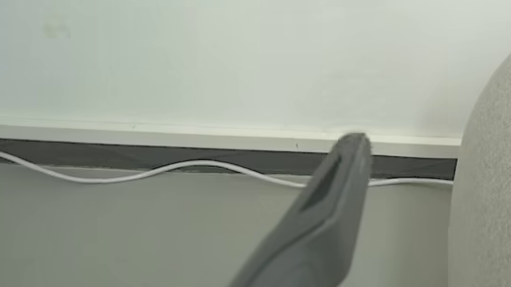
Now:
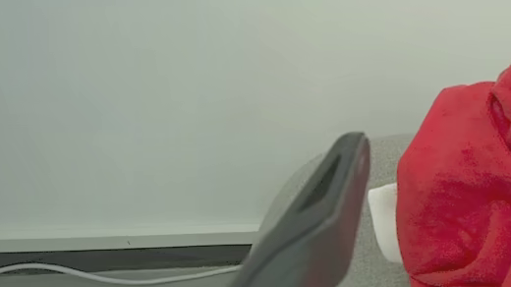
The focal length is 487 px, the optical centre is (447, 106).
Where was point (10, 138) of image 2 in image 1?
[192, 39]
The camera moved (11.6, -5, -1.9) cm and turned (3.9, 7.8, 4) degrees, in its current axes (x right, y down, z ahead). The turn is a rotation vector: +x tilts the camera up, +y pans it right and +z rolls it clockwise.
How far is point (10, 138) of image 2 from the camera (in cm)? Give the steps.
Same point in image 1: (192, 39)
Lens distortion: too large to triangulate
Depth by eye: about 49.4 cm
